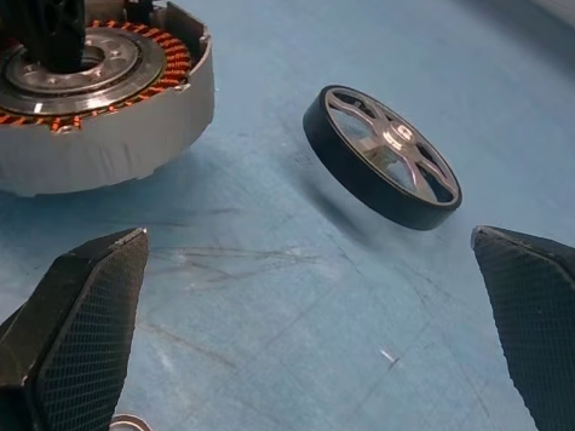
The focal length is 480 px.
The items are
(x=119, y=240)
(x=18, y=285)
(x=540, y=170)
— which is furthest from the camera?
(x=540, y=170)

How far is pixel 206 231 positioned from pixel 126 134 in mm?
65

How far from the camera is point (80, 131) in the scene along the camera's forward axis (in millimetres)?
137

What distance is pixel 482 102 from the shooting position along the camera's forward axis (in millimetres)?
354

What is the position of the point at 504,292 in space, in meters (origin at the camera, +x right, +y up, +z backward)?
(0.042, -0.015, -0.095)

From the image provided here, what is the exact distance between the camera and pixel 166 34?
181 millimetres

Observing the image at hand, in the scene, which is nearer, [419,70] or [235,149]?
[235,149]

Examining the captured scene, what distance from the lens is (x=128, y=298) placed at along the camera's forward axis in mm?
91

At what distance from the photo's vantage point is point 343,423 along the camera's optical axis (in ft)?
0.565

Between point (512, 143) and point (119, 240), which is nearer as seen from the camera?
point (119, 240)

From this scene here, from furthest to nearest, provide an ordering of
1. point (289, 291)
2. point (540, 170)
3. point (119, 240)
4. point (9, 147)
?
point (540, 170)
point (289, 291)
point (9, 147)
point (119, 240)

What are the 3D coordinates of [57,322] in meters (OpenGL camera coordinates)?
(-0.032, -0.015, -0.065)

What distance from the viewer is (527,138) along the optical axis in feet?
1.125

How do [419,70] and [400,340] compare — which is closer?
[400,340]

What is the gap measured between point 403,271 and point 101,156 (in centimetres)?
14.5

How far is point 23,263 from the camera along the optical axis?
164mm

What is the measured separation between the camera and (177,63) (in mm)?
167

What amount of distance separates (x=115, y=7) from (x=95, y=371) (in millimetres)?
163

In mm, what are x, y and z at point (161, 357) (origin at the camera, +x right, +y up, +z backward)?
(-43, -48, -162)

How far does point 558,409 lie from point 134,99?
0.134 m

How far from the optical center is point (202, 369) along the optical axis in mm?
165

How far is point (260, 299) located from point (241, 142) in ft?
0.288

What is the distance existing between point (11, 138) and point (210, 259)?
86mm
